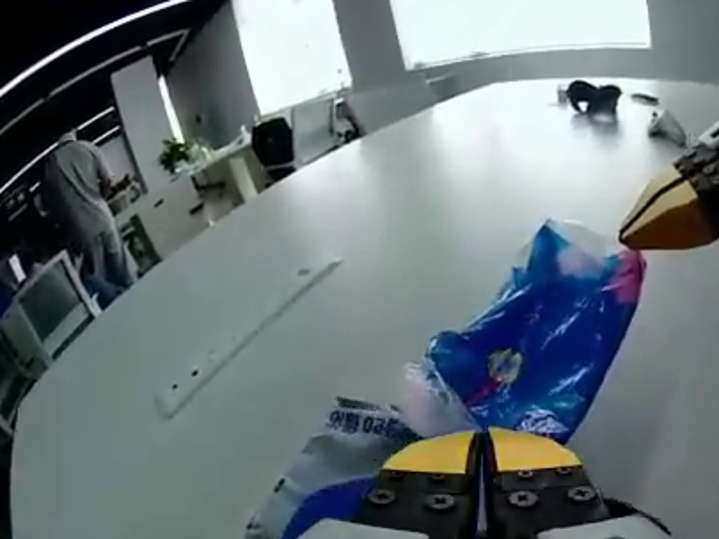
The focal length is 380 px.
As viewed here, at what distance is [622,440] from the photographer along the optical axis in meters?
0.169

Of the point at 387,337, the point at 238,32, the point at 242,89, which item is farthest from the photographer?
the point at 242,89

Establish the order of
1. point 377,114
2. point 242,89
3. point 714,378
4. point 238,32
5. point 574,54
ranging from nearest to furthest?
point 714,378, point 377,114, point 574,54, point 238,32, point 242,89

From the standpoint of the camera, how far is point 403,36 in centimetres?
237.0

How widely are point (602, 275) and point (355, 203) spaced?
54.9 cm

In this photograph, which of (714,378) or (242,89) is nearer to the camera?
(714,378)

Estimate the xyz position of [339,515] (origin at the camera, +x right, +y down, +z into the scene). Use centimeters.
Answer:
(-2.3, 15.0, 19.9)

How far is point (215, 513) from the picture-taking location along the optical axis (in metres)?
0.238

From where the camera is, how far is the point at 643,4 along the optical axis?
117.8 cm

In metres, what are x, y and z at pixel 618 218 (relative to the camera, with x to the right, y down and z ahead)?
(0.295, -0.062, 0.357)

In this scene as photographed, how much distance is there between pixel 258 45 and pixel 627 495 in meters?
4.513

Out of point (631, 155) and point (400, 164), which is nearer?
point (631, 155)

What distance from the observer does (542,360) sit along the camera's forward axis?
147mm

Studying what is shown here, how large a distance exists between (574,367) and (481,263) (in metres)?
0.254

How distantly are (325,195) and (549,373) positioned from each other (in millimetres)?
686

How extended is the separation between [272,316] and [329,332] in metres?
0.102

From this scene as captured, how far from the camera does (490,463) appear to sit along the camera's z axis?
84 millimetres

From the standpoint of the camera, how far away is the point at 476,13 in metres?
1.914

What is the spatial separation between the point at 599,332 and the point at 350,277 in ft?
1.102

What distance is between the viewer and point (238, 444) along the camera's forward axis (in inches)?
11.55

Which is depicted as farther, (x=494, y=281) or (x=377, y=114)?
(x=377, y=114)

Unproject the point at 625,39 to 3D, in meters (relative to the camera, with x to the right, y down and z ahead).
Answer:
(1.330, -1.300, 1.374)

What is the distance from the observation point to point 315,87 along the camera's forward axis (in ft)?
10.943
